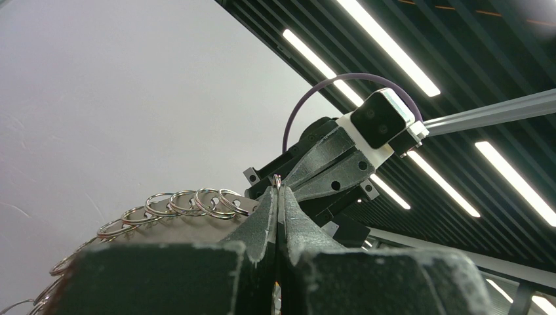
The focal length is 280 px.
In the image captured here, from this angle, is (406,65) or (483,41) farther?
(406,65)

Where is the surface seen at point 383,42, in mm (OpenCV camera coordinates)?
(850, -967, 2363)

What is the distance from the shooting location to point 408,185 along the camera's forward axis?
366.7 cm

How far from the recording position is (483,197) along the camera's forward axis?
9.732ft

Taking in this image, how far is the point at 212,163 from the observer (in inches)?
32.71

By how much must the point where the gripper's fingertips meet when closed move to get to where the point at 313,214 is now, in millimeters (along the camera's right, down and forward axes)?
(27, 27, 84)

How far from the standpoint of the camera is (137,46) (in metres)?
0.795

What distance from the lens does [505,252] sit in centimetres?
342.7

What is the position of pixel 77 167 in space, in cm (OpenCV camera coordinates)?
(-52.6, 2.3, 71.7)

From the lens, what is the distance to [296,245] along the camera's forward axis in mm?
75

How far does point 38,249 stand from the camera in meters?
0.672

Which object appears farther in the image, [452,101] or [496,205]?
[496,205]

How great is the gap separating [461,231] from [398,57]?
261.3 cm

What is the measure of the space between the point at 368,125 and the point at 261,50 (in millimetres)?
746

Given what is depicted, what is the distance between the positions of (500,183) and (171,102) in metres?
3.086

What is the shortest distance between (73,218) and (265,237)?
2.689ft

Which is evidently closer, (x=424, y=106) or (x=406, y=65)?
(x=406, y=65)

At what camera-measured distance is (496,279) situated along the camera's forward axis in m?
3.639

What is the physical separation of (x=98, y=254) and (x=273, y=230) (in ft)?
0.204

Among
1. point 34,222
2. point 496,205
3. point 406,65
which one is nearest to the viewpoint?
point 34,222

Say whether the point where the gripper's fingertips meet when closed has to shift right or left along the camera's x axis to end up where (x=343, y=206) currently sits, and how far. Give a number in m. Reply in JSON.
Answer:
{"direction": "right", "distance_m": 0.058}

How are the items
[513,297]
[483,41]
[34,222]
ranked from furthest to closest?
[513,297], [483,41], [34,222]

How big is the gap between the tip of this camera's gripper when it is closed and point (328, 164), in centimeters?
9.1

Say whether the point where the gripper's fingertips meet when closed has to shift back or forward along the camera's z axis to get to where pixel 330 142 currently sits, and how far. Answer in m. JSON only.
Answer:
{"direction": "forward", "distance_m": 0.088}

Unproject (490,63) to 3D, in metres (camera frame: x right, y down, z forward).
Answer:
(1.469, -0.667, 1.982)

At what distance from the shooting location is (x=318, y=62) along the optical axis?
10.307ft

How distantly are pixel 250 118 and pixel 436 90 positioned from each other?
6.913 ft
